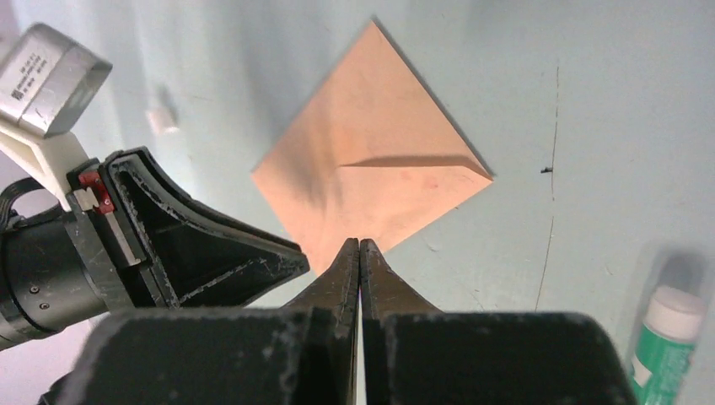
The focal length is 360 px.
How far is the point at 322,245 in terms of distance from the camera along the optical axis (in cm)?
28.1

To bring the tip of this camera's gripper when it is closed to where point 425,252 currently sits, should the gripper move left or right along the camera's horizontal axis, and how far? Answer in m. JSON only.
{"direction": "right", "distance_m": 0.042}

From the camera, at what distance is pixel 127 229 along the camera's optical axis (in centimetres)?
16.7

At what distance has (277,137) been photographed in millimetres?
275

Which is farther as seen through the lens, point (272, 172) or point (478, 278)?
point (272, 172)

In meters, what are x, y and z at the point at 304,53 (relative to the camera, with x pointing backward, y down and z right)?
(-0.238, -0.099, -0.036)

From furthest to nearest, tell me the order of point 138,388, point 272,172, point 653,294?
1. point 272,172
2. point 653,294
3. point 138,388

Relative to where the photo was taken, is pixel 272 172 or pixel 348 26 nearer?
pixel 348 26

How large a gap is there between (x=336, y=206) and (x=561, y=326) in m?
0.228

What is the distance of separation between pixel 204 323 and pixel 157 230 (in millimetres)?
170

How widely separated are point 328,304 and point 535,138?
143 mm

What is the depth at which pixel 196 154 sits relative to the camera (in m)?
0.341

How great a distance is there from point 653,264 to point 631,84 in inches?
3.20

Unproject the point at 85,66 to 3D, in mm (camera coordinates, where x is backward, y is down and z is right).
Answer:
(-150, -58, -115)

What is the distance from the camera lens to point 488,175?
0.634ft

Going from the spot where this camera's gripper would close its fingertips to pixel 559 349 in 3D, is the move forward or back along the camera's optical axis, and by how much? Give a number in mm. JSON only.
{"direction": "back", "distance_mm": 117}

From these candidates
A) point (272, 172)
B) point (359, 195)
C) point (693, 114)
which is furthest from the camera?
point (272, 172)

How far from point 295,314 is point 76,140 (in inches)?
7.42

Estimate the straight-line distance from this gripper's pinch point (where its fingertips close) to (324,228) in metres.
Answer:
0.126

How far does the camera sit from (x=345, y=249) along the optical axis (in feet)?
0.424

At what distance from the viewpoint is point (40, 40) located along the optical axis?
0.474 ft

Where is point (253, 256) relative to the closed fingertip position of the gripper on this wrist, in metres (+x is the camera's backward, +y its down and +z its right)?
(-0.063, 0.013, -0.062)

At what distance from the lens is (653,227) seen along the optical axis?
16.0cm

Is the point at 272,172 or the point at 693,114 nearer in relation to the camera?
the point at 693,114

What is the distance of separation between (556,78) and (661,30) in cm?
3.8

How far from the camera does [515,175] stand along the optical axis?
0.610ft

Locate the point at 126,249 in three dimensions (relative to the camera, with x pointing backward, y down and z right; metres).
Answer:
(-0.169, 0.021, -0.109)
